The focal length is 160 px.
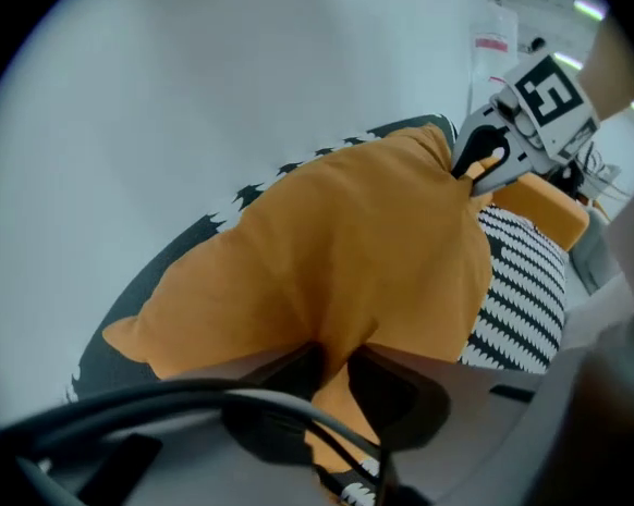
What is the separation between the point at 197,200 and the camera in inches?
6.76

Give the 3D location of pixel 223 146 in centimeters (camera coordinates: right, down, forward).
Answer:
(-11.0, -12.5, 16.2)

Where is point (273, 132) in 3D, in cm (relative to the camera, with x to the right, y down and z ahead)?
(-5.8, -15.8, 18.7)

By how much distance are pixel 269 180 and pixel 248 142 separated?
0.06m

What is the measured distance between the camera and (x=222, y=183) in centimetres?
18.2

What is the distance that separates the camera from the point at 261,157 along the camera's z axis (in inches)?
7.74

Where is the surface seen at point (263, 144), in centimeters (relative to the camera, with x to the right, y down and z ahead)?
(-7.1, -14.1, 18.8)

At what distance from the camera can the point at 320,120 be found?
0.697 feet

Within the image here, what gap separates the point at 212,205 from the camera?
0.19m

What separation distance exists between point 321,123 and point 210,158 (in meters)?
0.17

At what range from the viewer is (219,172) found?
6.83 inches

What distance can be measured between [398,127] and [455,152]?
185 millimetres

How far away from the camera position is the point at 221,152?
16.4 cm

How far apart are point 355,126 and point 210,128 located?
0.774 ft

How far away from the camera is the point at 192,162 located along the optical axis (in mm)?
148

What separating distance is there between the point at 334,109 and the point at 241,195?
19.7cm

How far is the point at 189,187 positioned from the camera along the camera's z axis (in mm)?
159
